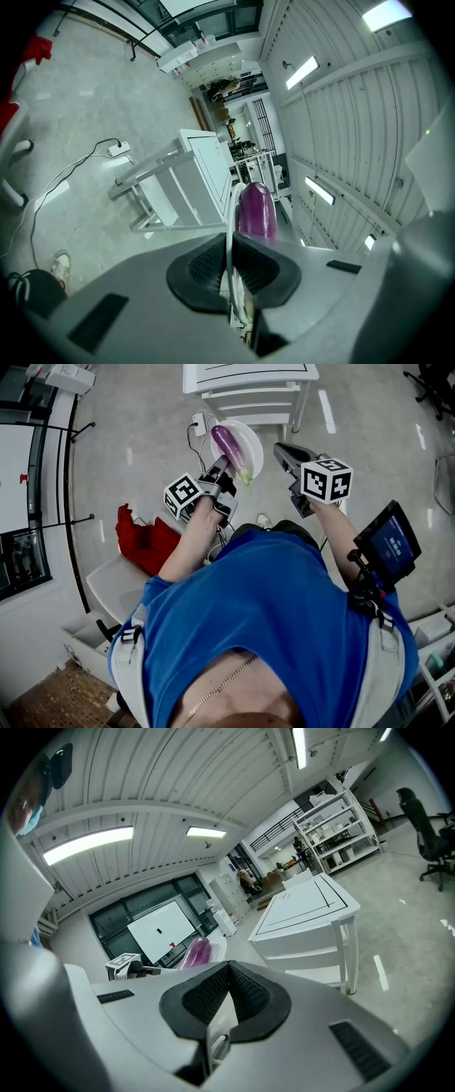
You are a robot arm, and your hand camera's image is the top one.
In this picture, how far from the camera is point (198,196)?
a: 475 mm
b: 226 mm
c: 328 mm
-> a
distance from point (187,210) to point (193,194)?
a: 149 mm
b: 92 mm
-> b
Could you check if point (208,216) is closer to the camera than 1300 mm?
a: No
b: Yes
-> b
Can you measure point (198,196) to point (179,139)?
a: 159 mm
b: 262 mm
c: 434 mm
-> b
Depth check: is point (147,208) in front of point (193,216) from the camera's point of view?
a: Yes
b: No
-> b
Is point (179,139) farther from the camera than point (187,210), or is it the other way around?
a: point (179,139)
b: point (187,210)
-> b
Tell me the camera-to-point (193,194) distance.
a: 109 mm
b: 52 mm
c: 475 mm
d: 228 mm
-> c
